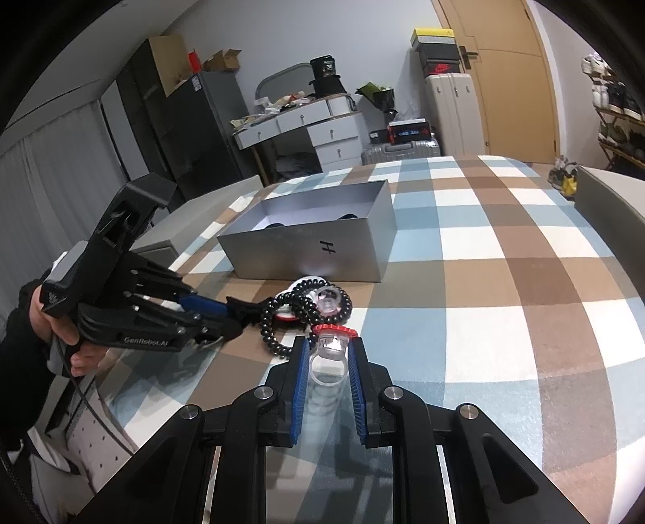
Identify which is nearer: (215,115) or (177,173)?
(215,115)

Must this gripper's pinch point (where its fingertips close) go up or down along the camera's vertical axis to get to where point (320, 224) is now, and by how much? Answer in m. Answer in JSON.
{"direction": "up", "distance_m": 0.083}

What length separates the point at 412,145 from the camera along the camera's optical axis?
1.18 metres

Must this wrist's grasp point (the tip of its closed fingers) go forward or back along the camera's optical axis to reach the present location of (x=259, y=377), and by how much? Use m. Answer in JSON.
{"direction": "forward", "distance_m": 0.045}

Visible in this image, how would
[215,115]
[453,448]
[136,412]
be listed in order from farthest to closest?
[215,115] > [136,412] > [453,448]

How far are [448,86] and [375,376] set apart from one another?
1644 mm

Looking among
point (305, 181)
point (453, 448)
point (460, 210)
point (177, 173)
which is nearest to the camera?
point (453, 448)

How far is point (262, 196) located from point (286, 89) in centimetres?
174.0

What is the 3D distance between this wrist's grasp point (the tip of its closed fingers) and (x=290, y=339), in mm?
77

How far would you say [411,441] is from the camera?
0.178ft

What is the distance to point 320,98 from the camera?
1394 mm

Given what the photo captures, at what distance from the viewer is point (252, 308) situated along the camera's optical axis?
21.7 cm

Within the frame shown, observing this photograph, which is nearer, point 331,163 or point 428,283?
point 428,283

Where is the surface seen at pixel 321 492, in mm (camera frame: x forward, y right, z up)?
(98, -4, -115)

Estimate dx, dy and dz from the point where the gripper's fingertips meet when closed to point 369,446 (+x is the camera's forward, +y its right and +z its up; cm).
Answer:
(-6.4, 1.2, -1.6)

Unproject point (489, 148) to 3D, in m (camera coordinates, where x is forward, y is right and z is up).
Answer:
(1.543, 1.338, 1.096)

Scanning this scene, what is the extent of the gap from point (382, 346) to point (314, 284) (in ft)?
0.26

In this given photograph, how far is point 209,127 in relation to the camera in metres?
1.59

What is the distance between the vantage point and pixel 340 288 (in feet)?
0.69

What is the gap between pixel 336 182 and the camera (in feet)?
1.70

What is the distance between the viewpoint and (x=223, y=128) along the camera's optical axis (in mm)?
1620

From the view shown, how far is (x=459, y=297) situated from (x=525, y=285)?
6.3 centimetres

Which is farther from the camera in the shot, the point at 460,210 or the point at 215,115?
the point at 215,115

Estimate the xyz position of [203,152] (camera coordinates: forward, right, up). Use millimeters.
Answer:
(1769, -1106, 1125)

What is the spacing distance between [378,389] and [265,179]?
7.272 ft

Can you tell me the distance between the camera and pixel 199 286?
32.4 cm

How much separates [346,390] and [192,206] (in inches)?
29.88
